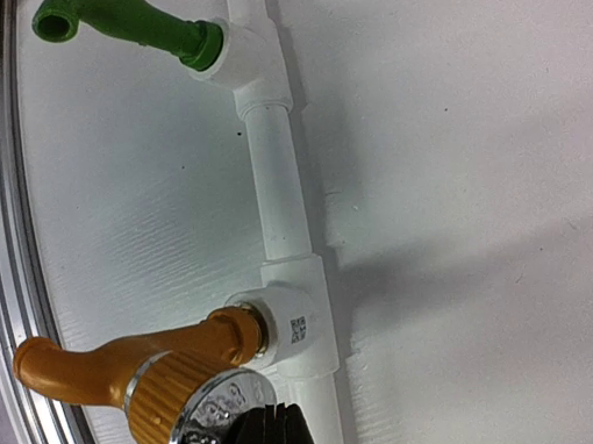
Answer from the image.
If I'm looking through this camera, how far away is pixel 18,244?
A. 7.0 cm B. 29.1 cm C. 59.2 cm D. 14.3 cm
B
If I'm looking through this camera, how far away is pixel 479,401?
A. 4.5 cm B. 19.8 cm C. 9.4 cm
B
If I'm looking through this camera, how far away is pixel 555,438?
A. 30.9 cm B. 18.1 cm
B
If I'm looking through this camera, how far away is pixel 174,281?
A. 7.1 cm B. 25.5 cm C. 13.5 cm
B
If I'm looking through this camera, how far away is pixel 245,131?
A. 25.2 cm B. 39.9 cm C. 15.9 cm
A
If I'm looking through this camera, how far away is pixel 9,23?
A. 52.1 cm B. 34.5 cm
B
